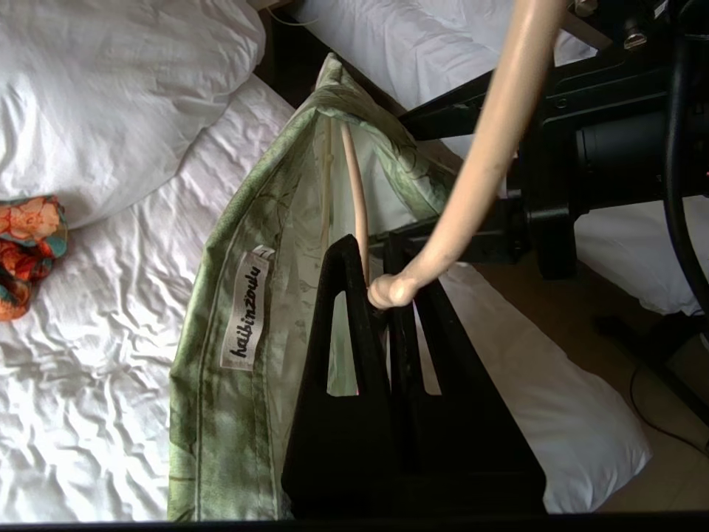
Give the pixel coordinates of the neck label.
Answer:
(247, 308)

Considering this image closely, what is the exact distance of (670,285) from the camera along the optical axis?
3.990 feet

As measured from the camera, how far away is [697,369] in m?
1.53

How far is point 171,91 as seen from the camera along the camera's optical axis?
3.317 feet

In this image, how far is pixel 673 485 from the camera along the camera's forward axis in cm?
136.3

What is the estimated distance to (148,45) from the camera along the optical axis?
0.99 metres

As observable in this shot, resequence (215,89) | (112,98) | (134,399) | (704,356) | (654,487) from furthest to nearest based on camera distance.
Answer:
(704,356) > (654,487) > (215,89) > (112,98) > (134,399)

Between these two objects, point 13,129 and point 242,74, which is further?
point 242,74

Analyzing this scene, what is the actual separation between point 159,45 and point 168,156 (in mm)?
232

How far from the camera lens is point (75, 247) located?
965 mm

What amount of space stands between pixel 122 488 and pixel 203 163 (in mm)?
698

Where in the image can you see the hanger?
[485,147]

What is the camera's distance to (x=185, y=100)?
1.04 metres

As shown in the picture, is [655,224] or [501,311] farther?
[655,224]

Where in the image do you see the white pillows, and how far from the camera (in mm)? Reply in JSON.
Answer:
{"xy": [42, 89], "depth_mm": 854}

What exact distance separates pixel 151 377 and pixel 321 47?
59.02 inches

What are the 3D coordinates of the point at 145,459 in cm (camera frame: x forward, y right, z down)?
(75.2, -34.1, 31.6)

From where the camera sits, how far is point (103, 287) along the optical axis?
91.8 centimetres

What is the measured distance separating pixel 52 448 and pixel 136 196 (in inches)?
20.57

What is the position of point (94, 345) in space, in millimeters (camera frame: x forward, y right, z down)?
(856, -483, 148)
